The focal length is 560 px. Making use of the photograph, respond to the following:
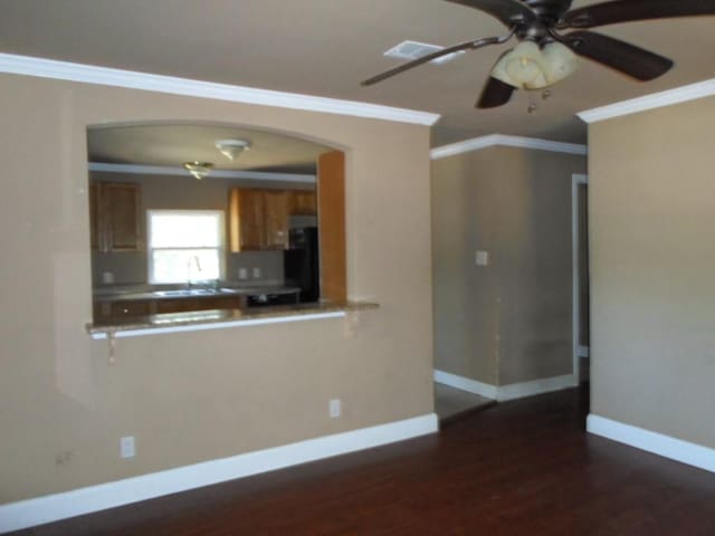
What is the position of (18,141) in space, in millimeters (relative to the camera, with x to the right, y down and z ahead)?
(-1683, -629, 2785)

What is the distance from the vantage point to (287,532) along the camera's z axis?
276 centimetres

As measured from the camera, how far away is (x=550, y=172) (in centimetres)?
519

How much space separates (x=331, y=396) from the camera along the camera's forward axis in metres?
3.73

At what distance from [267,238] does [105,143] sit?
2.26 meters

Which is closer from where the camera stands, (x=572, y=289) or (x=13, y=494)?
(x=13, y=494)

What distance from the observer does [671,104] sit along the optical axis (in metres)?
3.55

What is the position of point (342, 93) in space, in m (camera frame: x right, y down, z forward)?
(-0.09, -1.07, 3.43)

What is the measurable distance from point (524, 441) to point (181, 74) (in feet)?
10.7

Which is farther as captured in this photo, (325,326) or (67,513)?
(325,326)

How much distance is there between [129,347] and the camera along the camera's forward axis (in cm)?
306

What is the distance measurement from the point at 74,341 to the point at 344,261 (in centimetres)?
175

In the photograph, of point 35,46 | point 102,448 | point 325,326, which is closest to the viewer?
point 35,46

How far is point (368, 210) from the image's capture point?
3.86 meters

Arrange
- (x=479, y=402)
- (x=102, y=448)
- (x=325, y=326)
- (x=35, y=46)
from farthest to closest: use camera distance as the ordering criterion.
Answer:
(x=479, y=402), (x=325, y=326), (x=102, y=448), (x=35, y=46)

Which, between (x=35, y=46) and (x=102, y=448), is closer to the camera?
(x=35, y=46)

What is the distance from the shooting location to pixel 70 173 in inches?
115

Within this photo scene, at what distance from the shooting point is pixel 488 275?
5.07 metres

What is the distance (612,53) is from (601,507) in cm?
234

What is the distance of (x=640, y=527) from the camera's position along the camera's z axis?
278cm

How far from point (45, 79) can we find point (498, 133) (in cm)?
340

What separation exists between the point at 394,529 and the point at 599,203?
2.66 m

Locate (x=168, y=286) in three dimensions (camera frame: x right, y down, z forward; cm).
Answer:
(-216, 21, 639)
